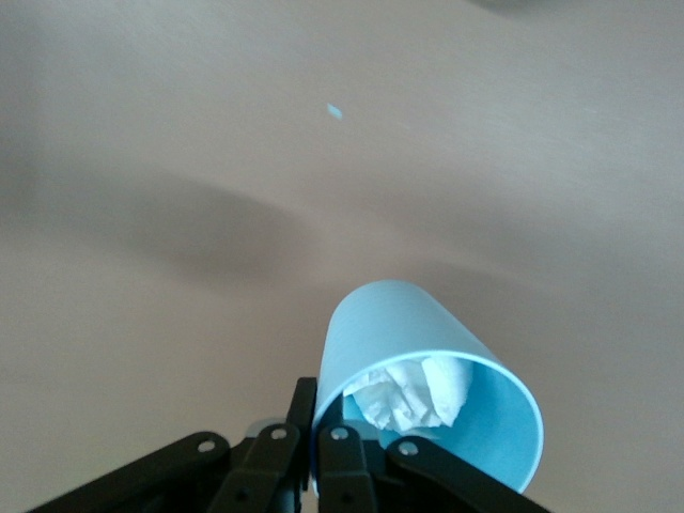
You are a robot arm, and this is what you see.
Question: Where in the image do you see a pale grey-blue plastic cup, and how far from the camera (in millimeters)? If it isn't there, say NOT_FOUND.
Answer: <401, 323>, 145 mm

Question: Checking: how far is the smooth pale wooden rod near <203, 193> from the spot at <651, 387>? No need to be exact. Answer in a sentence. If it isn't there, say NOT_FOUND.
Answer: NOT_FOUND

